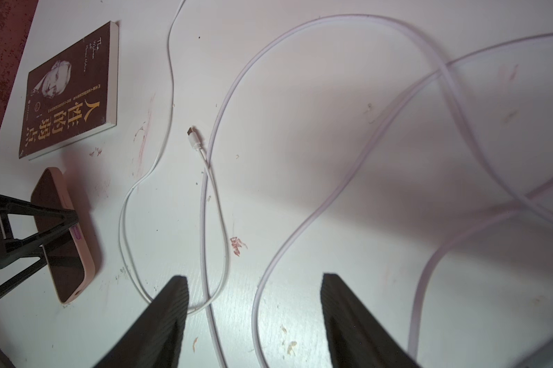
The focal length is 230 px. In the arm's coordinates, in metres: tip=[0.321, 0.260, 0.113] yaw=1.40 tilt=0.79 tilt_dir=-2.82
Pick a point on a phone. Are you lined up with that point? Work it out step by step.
Phone: at (69, 259)
Spot straight below the gripper: (307, 253)
Error right in the picture ≈ -0.275 m
Error up in the picture ≈ -0.023 m
Picture right, in the arm's axes = (cos(yaw), sin(yaw)) = (cos(1.40), sin(1.40)) = (0.170, 0.985)
Picture up, in the arm's axes = (-sin(yaw), cos(yaw)) = (-0.985, 0.170)
Move = error right · picture right + error up · picture up = -0.275 · (0.170, 0.985) + (-0.023) · (-0.985, 0.170) = (-0.024, -0.275) m
Target = tip + move = (0.321, 0.260) + (-0.024, -0.275) = (0.297, -0.015) m
Distance to move = √((-0.024)² + (-0.275)²) = 0.276 m
Lined up (within 0.02 m)? 0.276 ≥ 0.02, so no
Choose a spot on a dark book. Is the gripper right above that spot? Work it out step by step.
Dark book: at (71, 86)
Spot straight below the gripper: (307, 253)
Error right in the picture ≈ -0.334 m
Error up in the picture ≈ 0.197 m
Picture right, in the arm's axes = (cos(yaw), sin(yaw)) = (cos(1.40), sin(1.40)) = (0.170, 0.985)
Picture up, in the arm's axes = (-sin(yaw), cos(yaw)) = (-0.985, 0.170)
Move = error right · picture right + error up · picture up = -0.334 · (0.170, 0.985) + 0.197 · (-0.985, 0.170) = (-0.251, -0.295) m
Target = tip + move = (0.321, 0.260) + (-0.251, -0.295) = (0.070, -0.035) m
Distance to move = √((-0.251)² + (-0.295)²) = 0.387 m
Lined up (within 0.02 m)? 0.387 ≥ 0.02, so no
